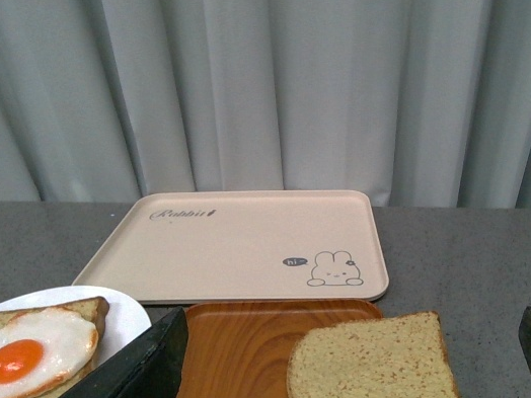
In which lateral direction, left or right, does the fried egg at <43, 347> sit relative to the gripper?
Pretty sure it's left.
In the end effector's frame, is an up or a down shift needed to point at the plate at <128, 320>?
For pointing at the plate at <128, 320>, the required vertical shift in gripper coordinates is down.
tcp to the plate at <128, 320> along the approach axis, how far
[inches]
8.8 in.
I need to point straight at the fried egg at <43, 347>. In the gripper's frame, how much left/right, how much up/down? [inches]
It's 9.5 in to the left and 7.6 in down.
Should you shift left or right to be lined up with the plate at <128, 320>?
That's left.
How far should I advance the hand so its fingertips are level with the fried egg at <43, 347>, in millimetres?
169 mm or so.
